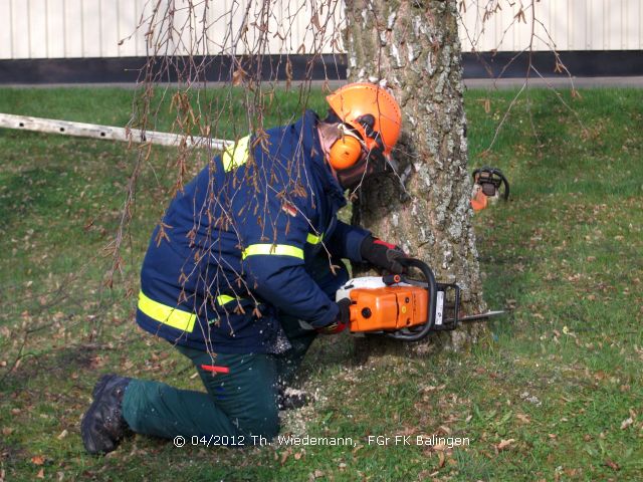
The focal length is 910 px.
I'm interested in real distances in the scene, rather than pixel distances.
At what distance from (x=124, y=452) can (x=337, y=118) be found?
204 centimetres

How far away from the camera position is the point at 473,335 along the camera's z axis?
5.16m

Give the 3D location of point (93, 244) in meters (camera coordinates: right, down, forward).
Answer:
(-2.28, 0.04, 9.07)

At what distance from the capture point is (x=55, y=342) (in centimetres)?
650

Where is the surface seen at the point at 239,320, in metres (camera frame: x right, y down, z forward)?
(-0.41, 0.40, 4.57)

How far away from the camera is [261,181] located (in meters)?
4.25

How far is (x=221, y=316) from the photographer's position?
14.8ft

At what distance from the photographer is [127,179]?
1069 centimetres

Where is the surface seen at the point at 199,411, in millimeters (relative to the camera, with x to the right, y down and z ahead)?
(-619, 863, 4590)

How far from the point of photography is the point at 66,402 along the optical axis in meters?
5.41

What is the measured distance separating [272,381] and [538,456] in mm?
1384

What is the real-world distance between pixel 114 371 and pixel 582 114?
7.33 m

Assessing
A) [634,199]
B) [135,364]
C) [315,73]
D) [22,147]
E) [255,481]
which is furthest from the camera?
[315,73]

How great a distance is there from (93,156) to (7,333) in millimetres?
4891

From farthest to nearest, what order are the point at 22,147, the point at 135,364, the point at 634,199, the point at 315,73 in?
the point at 315,73 → the point at 22,147 → the point at 634,199 → the point at 135,364

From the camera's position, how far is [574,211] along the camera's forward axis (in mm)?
8703

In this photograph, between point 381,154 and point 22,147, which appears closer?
point 381,154

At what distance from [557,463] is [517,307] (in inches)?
79.6

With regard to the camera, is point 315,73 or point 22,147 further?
point 315,73

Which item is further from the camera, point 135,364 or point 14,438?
point 135,364

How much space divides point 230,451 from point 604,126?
7.85 meters

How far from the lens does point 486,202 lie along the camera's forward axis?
9.02 metres

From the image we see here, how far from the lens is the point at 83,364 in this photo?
604 cm
